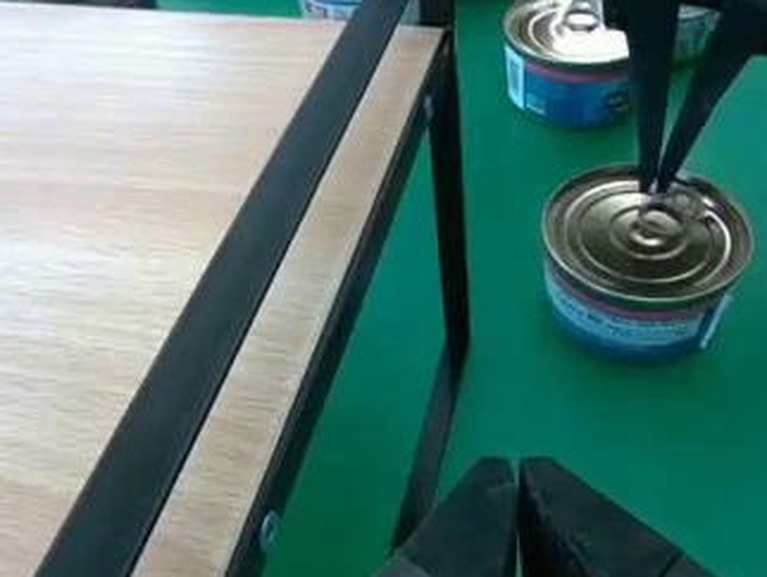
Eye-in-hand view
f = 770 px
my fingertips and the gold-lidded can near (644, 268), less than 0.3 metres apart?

yes

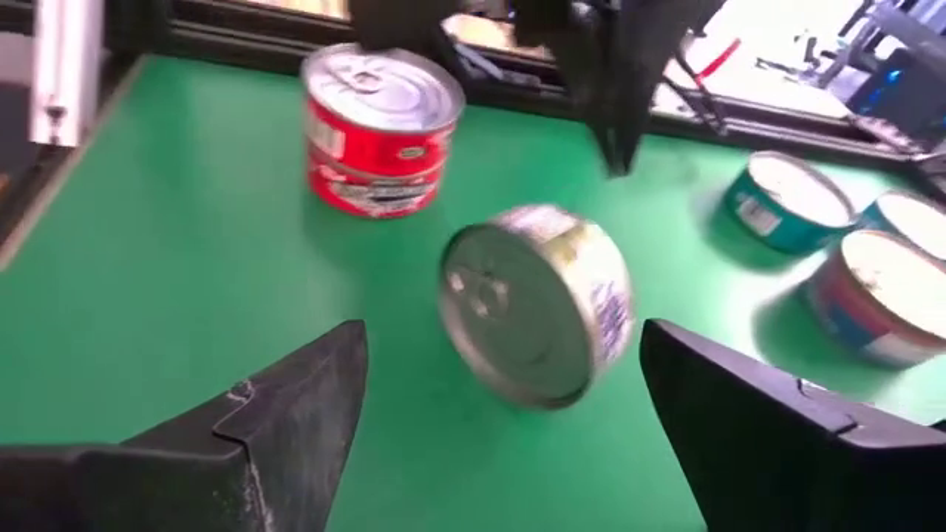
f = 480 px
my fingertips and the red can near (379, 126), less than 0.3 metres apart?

yes

